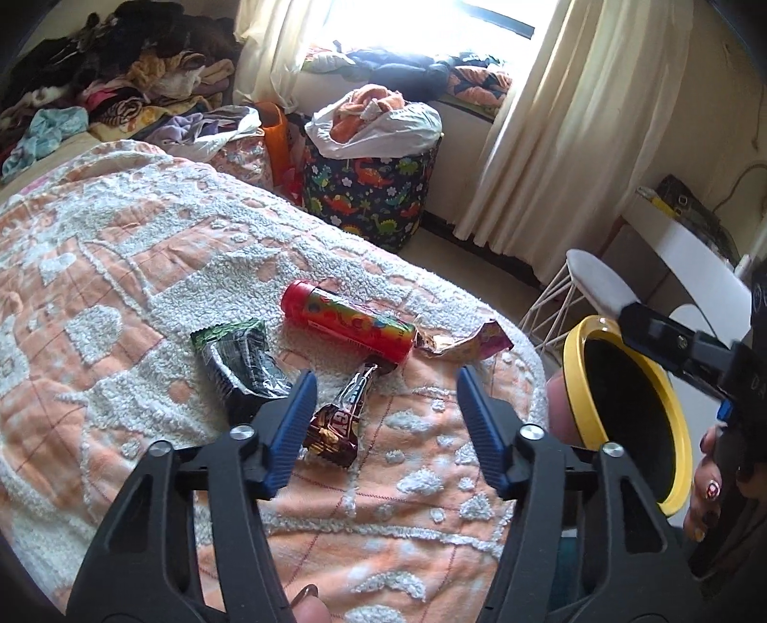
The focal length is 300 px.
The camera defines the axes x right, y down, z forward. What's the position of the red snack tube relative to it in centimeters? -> (-2.2, 1.2, 19.0)
